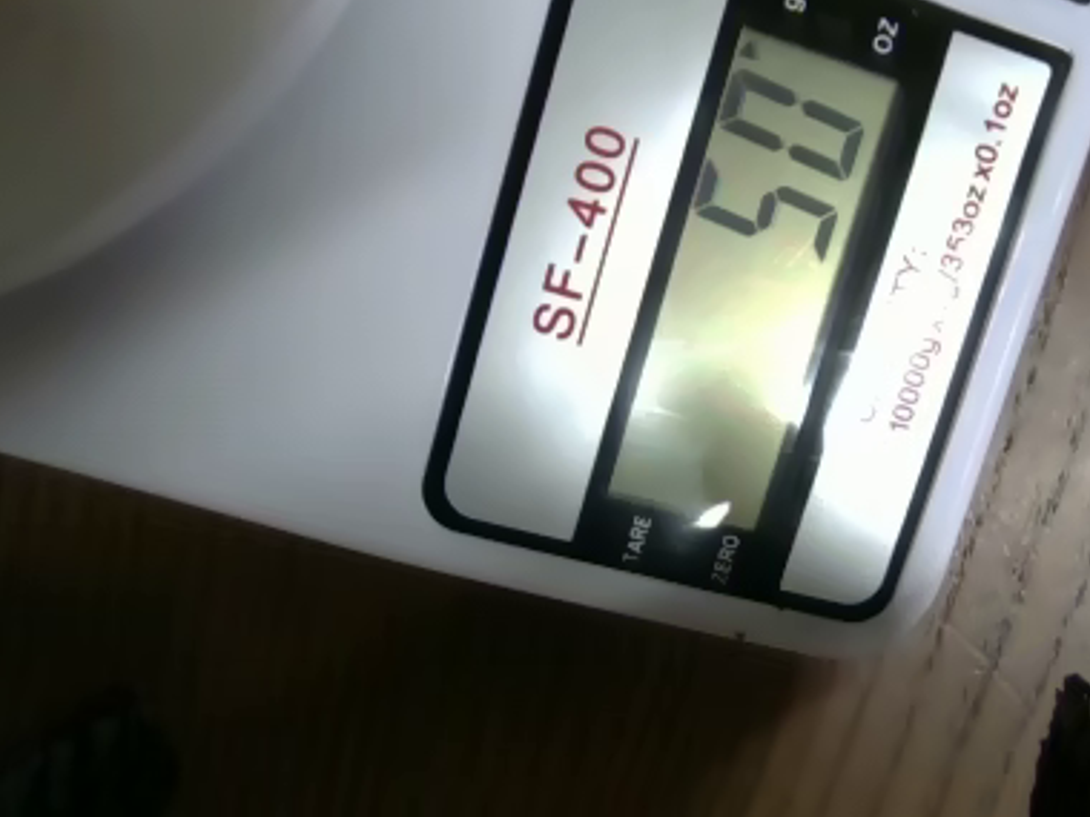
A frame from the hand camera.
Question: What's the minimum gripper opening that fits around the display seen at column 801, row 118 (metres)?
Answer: The display seen at column 801, row 118 is approximately 0.018 metres in width.

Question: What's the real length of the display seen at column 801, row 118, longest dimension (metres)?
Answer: The span of the display seen at column 801, row 118 along its longest direction is 0.052 metres.

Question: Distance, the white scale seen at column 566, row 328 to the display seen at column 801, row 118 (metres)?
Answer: The real-world distance between the white scale seen at column 566, row 328 and the display seen at column 801, row 118 is approximately 0.034 metres.

